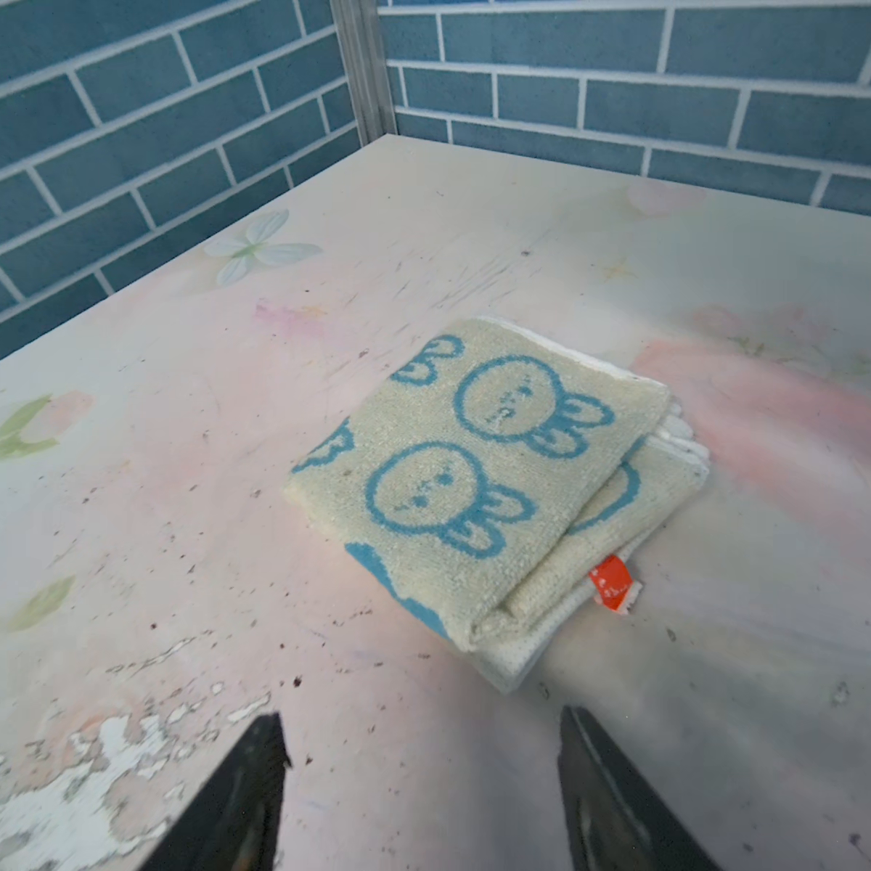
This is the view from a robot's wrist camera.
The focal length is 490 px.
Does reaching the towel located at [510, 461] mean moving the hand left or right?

right

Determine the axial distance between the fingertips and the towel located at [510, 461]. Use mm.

114

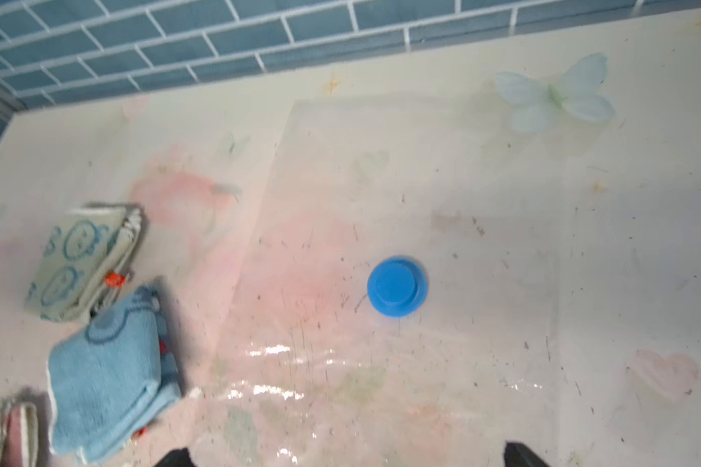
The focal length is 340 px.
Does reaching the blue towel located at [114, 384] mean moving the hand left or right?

left

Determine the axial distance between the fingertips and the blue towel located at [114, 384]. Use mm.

193

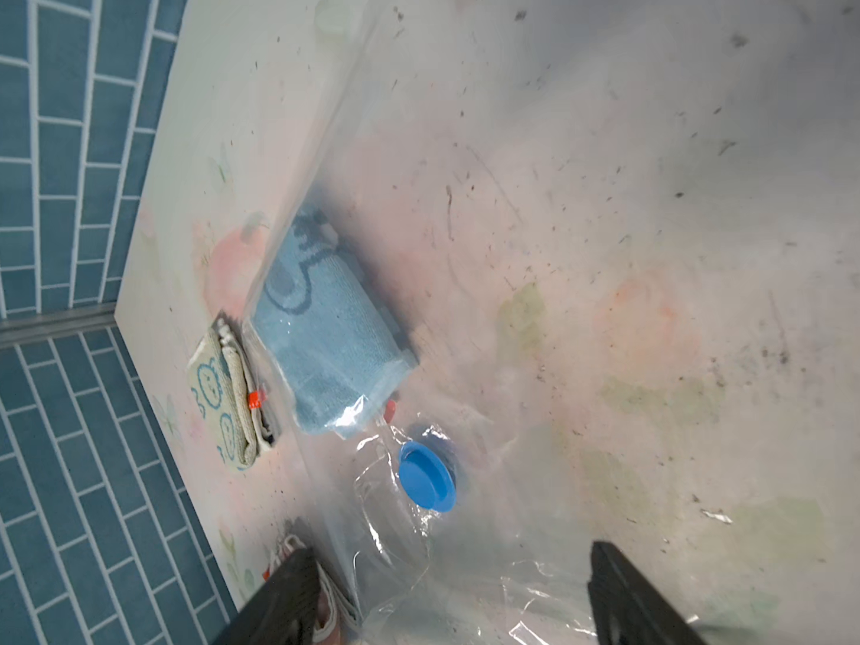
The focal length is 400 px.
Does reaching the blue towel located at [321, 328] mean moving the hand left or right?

left

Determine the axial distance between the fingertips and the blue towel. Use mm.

183

